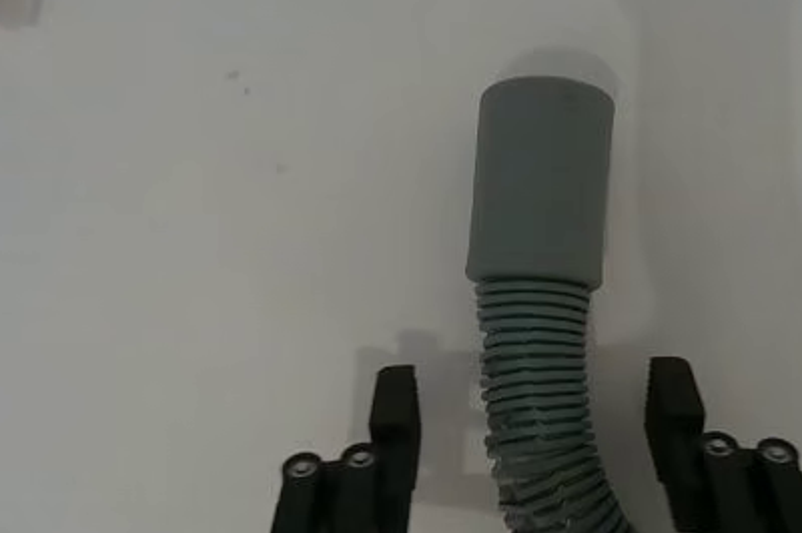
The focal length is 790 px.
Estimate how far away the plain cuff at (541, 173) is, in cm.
14.1
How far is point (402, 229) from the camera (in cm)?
16.6
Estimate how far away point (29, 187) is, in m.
0.176
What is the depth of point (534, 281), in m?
0.152
